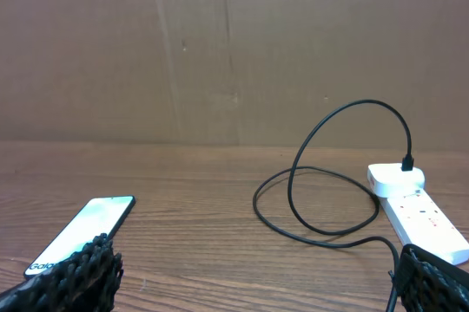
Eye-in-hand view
| tool tip to the phone | 0.402 m. |
